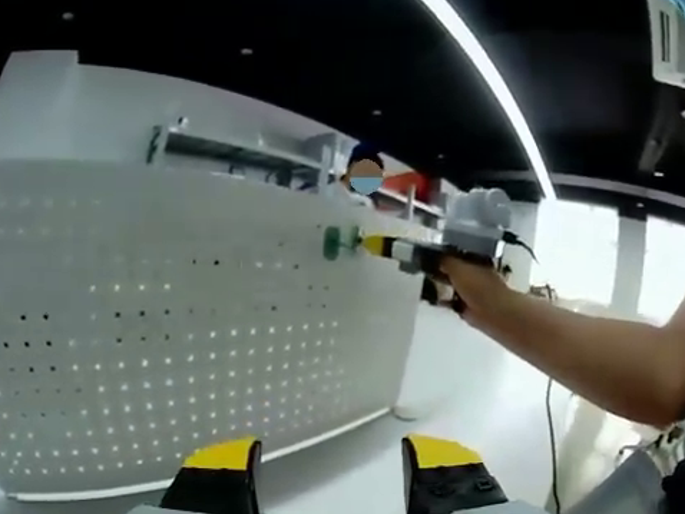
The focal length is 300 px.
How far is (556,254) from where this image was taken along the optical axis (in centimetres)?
438.8

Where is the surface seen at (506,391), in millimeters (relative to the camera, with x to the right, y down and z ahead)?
(461, 354, 694)

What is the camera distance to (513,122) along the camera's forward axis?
8.289 ft

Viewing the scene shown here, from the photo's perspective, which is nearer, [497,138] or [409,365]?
[409,365]

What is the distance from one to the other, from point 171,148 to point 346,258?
8.055 ft

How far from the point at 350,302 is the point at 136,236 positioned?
0.30 meters

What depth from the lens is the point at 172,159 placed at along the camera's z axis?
229.1cm

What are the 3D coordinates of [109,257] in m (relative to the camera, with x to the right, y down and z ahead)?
(-0.209, -0.008, 0.217)

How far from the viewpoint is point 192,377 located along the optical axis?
0.28 meters

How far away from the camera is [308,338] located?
39.1cm

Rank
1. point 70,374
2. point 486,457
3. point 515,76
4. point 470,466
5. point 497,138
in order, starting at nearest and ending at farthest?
point 470,466, point 70,374, point 486,457, point 515,76, point 497,138

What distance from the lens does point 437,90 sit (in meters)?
2.77

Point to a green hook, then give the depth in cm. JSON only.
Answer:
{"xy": [336, 242], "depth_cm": 40.5}

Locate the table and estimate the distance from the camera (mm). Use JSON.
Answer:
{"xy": [351, 470], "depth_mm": 362}

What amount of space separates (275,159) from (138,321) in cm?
270.7

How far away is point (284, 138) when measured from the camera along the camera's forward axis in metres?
3.16

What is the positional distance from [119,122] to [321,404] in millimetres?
2790

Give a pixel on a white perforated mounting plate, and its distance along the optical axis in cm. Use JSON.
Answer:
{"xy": [172, 325], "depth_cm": 26.5}

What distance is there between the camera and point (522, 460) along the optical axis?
382 millimetres

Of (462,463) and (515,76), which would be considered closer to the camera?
(462,463)
